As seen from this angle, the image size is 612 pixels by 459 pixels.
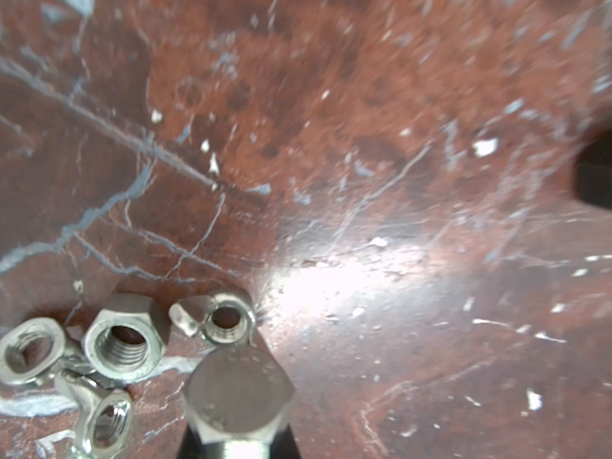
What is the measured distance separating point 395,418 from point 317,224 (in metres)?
0.093

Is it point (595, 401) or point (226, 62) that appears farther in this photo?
point (595, 401)

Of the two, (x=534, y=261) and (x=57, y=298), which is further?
(x=534, y=261)

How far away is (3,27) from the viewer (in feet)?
0.237

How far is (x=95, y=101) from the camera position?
83 millimetres

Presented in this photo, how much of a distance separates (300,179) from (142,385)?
3.65 inches

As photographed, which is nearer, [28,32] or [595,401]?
[28,32]

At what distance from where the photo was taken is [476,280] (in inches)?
5.21

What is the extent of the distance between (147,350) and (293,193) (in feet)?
0.219

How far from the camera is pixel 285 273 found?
11.3 centimetres

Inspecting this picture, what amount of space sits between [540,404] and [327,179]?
14.2 cm

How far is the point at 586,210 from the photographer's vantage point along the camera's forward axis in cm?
13.2

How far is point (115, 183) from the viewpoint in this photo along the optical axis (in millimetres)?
90

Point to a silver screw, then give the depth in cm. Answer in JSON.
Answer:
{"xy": [239, 398], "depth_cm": 7.5}

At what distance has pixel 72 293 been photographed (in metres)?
0.096

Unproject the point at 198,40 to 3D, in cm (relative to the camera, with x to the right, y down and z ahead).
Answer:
(-2.9, -4.7, 8.5)

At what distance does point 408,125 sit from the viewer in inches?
4.22

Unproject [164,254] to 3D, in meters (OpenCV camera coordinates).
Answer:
(-0.047, 0.008, 0.100)
